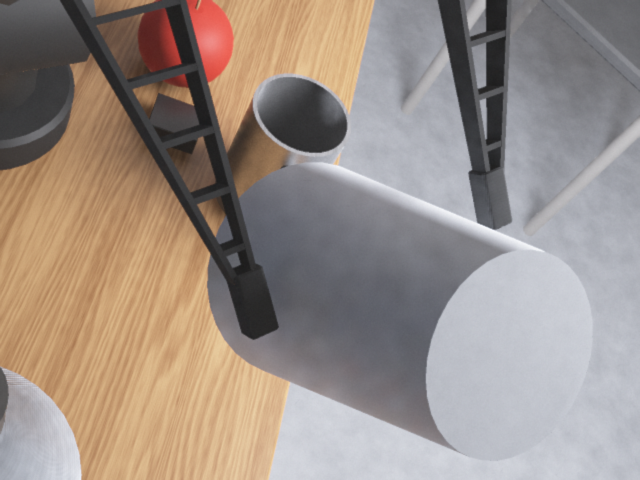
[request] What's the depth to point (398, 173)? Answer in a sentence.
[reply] I'd say 1791 mm.
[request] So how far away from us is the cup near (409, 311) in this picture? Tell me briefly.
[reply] 219 mm, roughly.
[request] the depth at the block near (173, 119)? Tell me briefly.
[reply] About 673 mm from the camera.
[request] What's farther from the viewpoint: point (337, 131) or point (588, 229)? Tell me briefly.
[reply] Probably point (588, 229).
